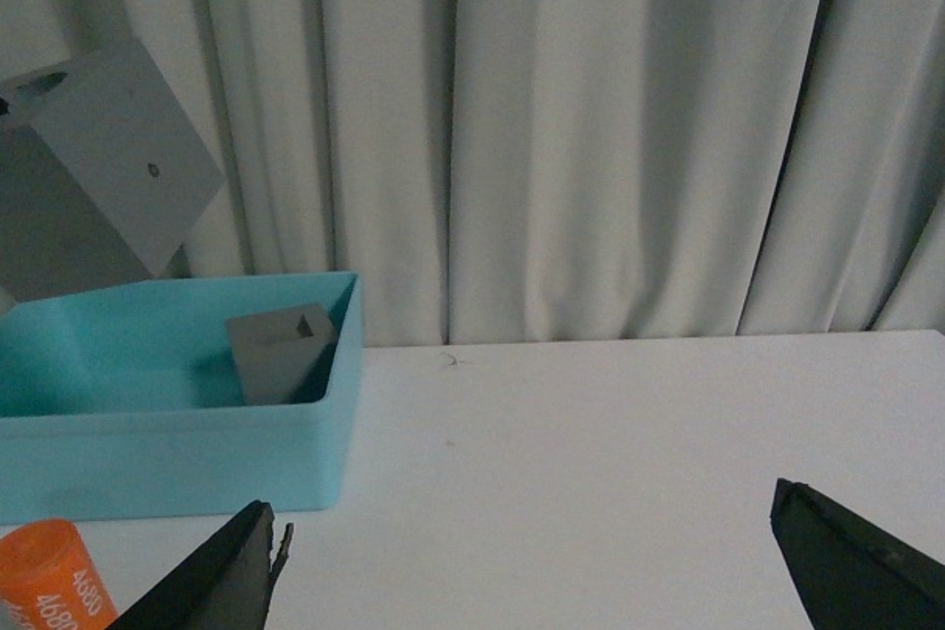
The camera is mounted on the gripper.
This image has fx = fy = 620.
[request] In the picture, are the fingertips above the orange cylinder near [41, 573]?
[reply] yes
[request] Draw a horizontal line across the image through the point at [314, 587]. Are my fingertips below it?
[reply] no
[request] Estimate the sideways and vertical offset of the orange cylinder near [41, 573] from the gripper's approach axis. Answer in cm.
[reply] left 22 centimetres; down 19 centimetres
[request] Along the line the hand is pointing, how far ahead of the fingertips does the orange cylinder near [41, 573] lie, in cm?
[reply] about 15 centimetres
